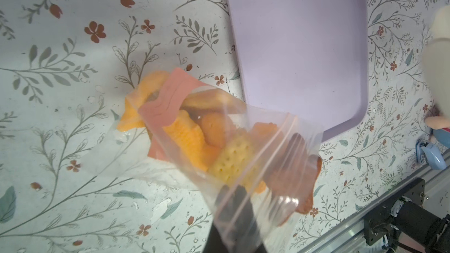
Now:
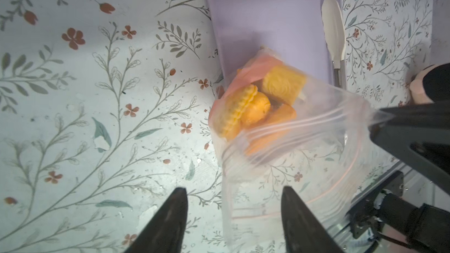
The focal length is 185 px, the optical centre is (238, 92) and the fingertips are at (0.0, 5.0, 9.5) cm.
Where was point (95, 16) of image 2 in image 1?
[116, 10]
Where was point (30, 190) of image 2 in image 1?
[53, 177]
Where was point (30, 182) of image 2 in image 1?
[53, 170]
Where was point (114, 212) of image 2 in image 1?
[130, 203]
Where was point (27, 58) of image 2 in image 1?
[52, 50]
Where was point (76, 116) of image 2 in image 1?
[96, 108]
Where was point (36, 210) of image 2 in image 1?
[58, 196]
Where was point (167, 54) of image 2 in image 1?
[184, 49]
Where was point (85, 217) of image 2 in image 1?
[103, 206]
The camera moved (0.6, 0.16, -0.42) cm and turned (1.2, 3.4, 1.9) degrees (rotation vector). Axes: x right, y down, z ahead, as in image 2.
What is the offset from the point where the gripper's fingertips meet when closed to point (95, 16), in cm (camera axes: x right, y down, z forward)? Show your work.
Same point in image 1: (116, 10)
Lens distortion: small
Without the rotation = (116, 10) rotated by (-1.2, -3.4, -1.9) degrees = (98, 16)
Shift in x = 98 - 95 = 3 px, too small to triangulate
Estimated depth ≈ 17.2 cm
Right of the camera ≈ -13.3 cm
Down from the camera ≈ -6.7 cm
Offset = (right, down, depth) - fingertips = (-13.3, -6.7, 17.2) - (0.0, 5.0, 9.5) = (-13.3, -11.7, 7.7) cm
Between the fingers? no
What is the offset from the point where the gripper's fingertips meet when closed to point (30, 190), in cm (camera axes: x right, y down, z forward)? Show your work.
Same point in image 1: (53, 177)
Lens distortion: small
Without the rotation = (53, 177) rotated by (-1.2, -3.4, -1.9) degrees = (31, 194)
Shift in y = 194 - 190 = 4 px, too small to triangulate
Estimated depth ≈ 16.8 cm
Right of the camera ≈ -19.0 cm
Down from the camera ≈ 8.5 cm
Offset = (right, down, depth) - fingertips = (-19.0, 8.5, 16.8) - (0.0, 5.0, 9.5) = (-19.0, 3.5, 7.3) cm
Between the fingers? no
